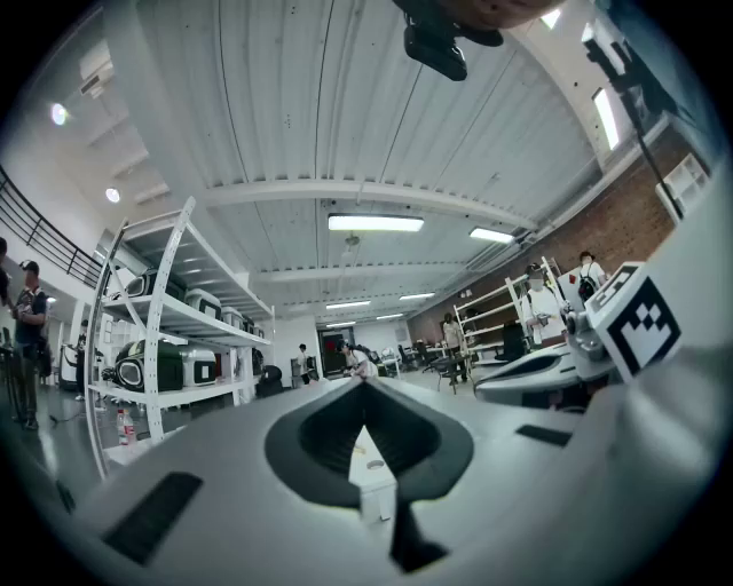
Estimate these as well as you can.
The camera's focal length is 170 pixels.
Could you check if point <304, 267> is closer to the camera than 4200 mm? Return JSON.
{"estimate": true}
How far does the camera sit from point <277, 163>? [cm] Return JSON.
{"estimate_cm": 132.4}
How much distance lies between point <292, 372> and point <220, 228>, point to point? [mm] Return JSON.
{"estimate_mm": 4614}
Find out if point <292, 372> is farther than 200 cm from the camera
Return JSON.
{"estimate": true}
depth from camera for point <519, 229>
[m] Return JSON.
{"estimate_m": 2.807}
